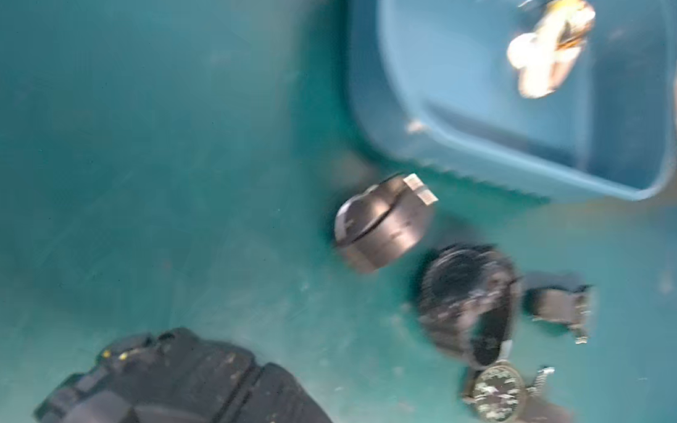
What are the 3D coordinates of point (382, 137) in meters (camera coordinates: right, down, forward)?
(0.025, -0.037, 0.239)

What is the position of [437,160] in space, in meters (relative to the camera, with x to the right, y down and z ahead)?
(0.057, -0.026, 0.242)

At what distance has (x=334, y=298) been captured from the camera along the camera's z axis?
0.811ft

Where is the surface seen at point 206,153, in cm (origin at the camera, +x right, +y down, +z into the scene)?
(-7.0, -2.7, 22.6)

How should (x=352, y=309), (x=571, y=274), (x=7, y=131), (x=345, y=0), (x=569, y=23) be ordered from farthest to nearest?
(x=571, y=274)
(x=569, y=23)
(x=345, y=0)
(x=352, y=309)
(x=7, y=131)

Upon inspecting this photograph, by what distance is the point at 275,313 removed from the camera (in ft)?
0.760

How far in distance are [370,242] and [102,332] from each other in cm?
13.8

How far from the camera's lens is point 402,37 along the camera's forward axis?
0.914 ft

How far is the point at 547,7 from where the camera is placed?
32.0 cm

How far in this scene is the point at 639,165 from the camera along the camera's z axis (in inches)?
11.76

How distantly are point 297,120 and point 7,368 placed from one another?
18.2cm

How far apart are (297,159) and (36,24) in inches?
5.26

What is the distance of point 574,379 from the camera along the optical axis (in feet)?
1.078

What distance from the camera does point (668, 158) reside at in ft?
0.940

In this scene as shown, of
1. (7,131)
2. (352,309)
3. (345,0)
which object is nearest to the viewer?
(7,131)

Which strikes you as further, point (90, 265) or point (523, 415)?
point (523, 415)

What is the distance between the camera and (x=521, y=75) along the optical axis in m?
0.319

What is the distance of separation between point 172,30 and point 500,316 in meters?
0.255

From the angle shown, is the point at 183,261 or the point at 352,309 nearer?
the point at 183,261

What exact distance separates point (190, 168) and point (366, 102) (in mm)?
100

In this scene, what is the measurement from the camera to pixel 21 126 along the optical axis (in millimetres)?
194

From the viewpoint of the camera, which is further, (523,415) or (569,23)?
(569,23)

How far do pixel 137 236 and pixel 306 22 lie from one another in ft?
0.495
